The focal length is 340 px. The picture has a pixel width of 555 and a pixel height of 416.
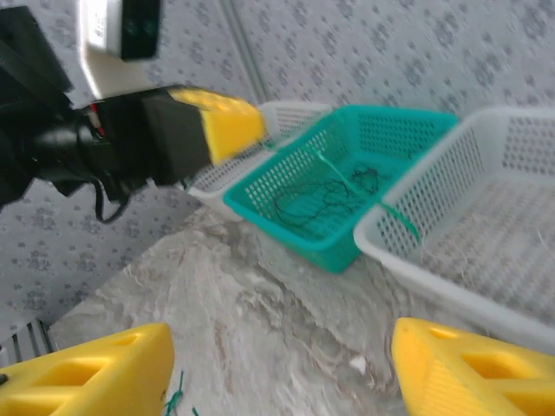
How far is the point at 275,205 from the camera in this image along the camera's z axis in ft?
2.162

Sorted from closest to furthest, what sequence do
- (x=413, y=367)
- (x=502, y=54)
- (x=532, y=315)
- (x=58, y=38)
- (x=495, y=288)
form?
(x=413, y=367), (x=532, y=315), (x=495, y=288), (x=502, y=54), (x=58, y=38)

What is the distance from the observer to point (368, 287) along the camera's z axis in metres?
0.480

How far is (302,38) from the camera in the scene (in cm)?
71.8

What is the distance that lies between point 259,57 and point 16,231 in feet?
2.142

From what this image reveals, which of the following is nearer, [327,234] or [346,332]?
[346,332]

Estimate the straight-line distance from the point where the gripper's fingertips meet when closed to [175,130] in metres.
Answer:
0.158

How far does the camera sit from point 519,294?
0.393 metres

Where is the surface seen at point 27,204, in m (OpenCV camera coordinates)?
(-0.473, -0.008, 0.630)

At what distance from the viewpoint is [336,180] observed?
693 millimetres

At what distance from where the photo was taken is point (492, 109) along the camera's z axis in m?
0.524

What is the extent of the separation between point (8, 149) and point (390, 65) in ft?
1.926

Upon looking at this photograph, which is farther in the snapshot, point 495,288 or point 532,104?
point 532,104

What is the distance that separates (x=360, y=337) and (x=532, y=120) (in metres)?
0.401

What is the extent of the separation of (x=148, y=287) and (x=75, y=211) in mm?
227

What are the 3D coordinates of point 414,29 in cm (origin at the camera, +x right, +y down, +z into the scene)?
(22.1, -29.2, 54.5)

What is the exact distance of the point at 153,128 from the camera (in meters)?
0.219

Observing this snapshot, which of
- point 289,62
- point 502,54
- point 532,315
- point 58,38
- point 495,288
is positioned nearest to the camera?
point 532,315

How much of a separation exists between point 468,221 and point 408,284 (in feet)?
0.514

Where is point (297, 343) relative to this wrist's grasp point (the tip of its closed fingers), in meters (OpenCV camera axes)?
(0.023, 0.145, 0.356)

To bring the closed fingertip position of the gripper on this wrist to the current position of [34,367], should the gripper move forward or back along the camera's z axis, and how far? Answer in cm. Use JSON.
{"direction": "back", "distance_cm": 2.6}

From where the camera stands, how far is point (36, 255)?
0.662 metres

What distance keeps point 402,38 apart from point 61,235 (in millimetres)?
746

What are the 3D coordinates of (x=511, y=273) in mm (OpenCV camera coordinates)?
(290, 81, 418)

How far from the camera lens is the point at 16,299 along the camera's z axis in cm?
65.9

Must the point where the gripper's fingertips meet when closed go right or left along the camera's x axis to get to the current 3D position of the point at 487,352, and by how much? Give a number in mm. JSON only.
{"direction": "right", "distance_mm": 43}

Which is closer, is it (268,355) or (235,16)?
(268,355)
